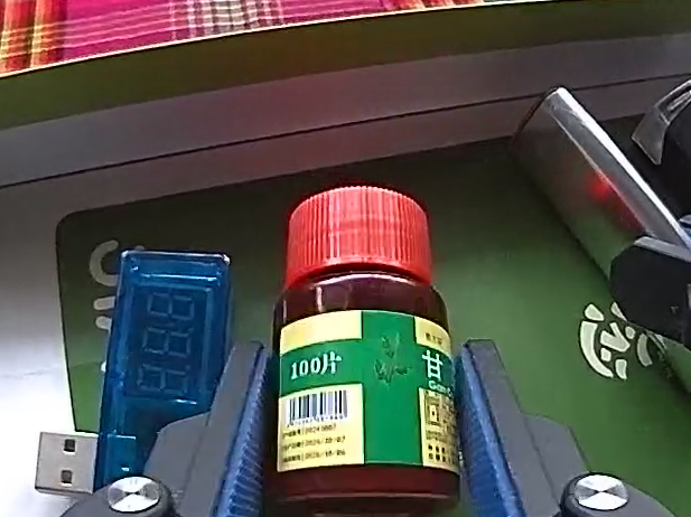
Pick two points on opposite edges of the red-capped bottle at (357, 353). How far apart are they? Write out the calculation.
Actual span: about 2.8 cm
Edges: (277, 353), (451, 353)
Span in pixels = 451 - 277 = 174 px
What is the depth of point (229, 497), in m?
0.079
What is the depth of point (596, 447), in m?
0.130
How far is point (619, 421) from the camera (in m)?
0.134
